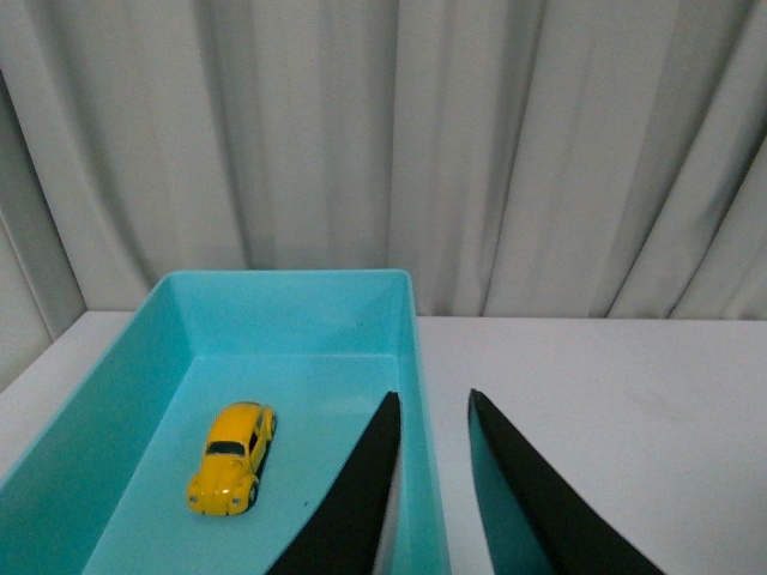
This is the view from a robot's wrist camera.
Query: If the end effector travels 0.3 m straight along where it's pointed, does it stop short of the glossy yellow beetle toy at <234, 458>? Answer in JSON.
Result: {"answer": false}
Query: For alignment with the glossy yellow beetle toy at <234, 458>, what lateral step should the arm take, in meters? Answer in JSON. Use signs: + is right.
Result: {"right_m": -0.122}
